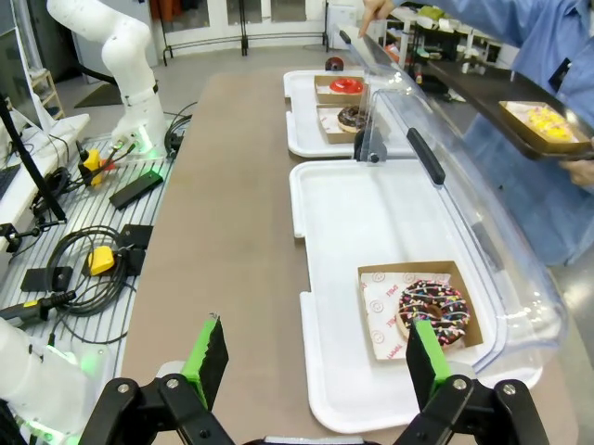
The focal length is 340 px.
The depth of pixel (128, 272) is 645 millimeters.
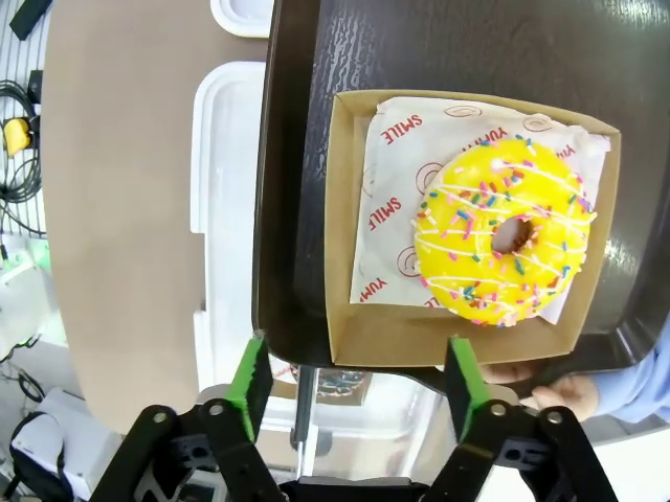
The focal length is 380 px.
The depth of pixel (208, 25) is 334 millimeters.
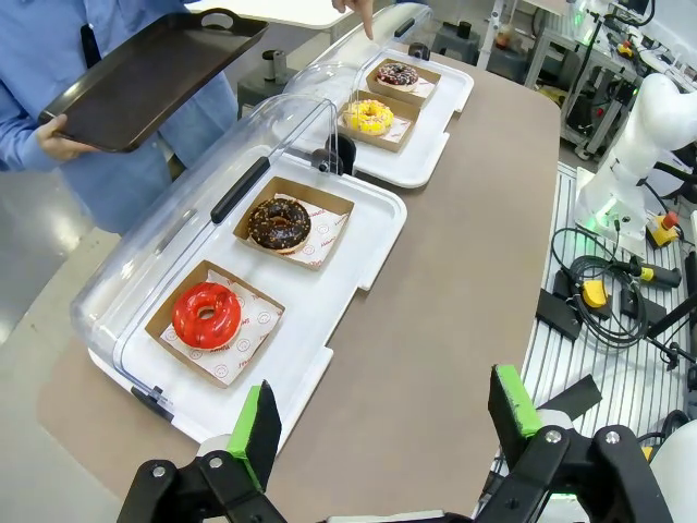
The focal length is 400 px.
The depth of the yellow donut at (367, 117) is 718 millimeters.
